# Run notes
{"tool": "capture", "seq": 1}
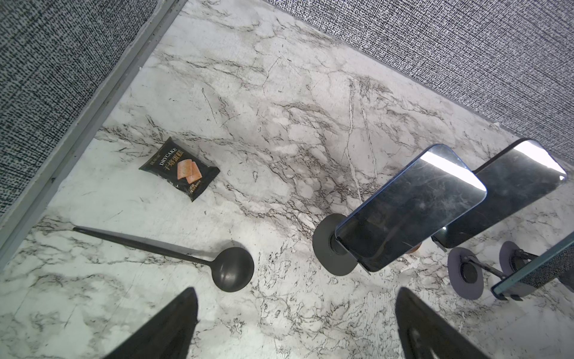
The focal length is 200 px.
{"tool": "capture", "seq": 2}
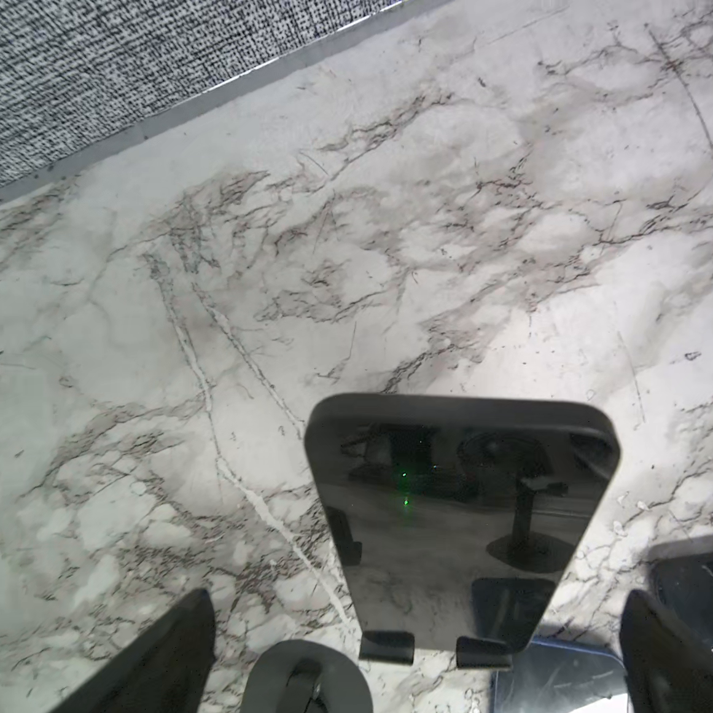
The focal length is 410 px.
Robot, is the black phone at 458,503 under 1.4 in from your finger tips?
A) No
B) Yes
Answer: B) Yes
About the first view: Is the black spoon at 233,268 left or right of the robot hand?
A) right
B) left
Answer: B) left
